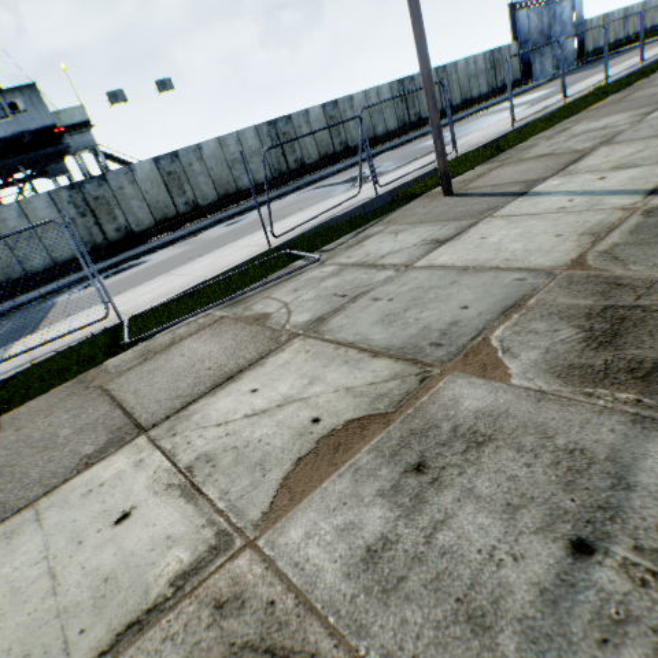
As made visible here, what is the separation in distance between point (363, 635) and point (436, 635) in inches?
12.4

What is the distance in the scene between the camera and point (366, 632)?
1882 millimetres

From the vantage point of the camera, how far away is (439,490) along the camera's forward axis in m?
2.48

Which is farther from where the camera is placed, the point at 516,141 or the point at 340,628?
the point at 516,141

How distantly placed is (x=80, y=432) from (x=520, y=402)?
4327 millimetres

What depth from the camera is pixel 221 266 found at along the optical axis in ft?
33.8

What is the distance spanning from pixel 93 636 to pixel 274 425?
5.86ft

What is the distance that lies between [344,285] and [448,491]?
413 centimetres

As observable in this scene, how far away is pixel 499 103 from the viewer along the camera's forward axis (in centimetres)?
3258

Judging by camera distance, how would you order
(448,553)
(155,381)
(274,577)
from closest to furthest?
1. (448,553)
2. (274,577)
3. (155,381)

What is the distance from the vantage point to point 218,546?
258cm

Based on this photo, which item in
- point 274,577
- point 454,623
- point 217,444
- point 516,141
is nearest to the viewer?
point 454,623

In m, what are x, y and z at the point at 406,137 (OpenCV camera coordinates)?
(4.93, -12.24, 29.10)

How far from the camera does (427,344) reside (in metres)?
4.04

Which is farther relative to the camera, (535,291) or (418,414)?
(535,291)

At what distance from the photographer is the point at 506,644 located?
1.69 metres

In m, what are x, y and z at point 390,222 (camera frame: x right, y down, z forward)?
(1.20, -2.10, 8.92)

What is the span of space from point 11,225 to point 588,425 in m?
21.9

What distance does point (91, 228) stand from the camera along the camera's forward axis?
65.4 ft

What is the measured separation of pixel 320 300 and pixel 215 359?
1.64 m

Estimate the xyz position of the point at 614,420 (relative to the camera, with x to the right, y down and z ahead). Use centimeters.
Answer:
(166, 54, 258)

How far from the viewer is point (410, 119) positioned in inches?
1242

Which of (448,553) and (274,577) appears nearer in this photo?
(448,553)
